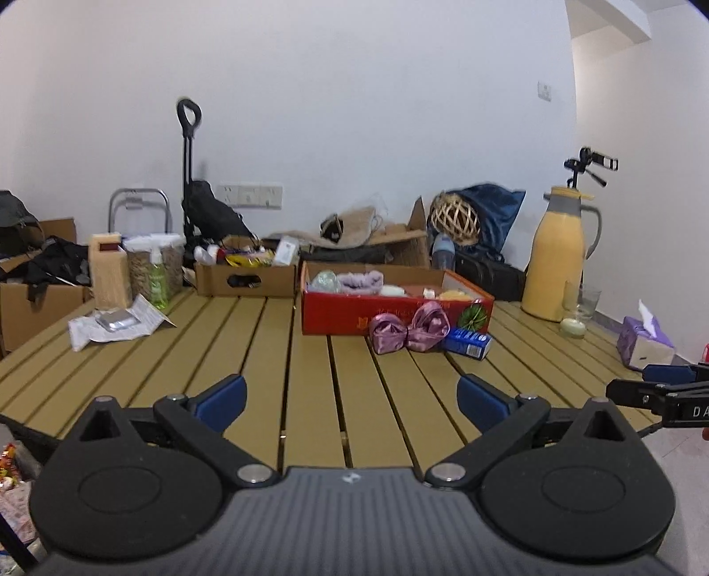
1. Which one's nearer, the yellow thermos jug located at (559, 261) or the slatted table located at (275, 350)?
The slatted table.
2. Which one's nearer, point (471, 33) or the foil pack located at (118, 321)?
The foil pack located at (118, 321).
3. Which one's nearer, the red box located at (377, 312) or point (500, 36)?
The red box located at (377, 312).
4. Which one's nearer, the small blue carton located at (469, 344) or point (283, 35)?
The small blue carton located at (469, 344).
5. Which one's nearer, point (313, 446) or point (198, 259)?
Point (313, 446).
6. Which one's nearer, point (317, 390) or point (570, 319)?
Point (317, 390).
